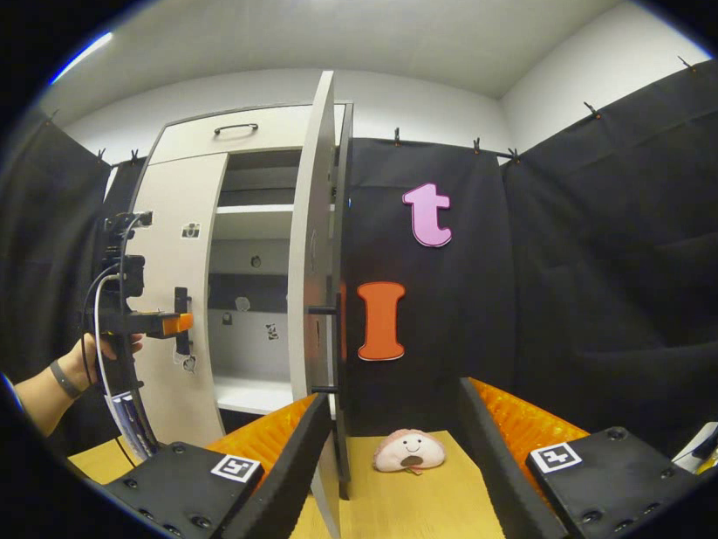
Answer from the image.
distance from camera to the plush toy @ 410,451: 24 inches
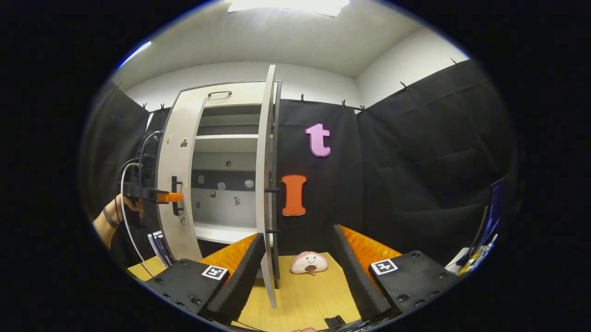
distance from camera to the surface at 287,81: 69 inches
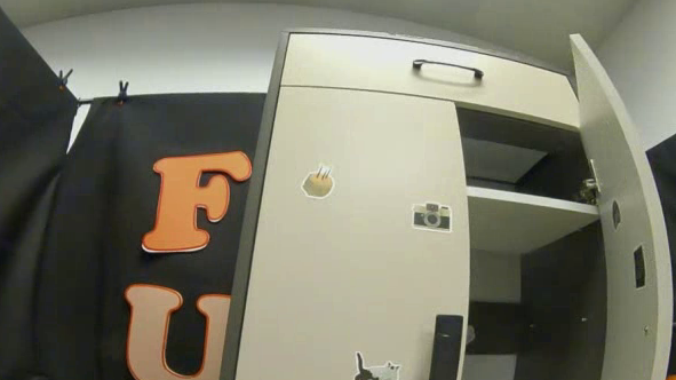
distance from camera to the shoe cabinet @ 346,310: 15 inches
